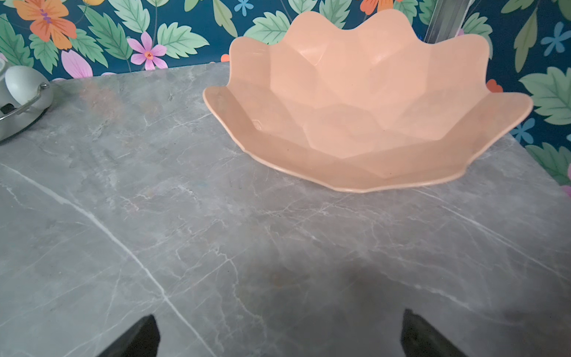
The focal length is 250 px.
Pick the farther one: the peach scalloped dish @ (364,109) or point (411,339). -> peach scalloped dish @ (364,109)
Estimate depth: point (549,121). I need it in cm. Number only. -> 28.2
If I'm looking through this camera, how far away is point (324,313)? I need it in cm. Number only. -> 15.9
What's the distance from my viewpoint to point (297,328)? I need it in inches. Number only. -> 6.1
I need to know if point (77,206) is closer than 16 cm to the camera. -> no
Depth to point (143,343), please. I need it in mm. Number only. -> 80
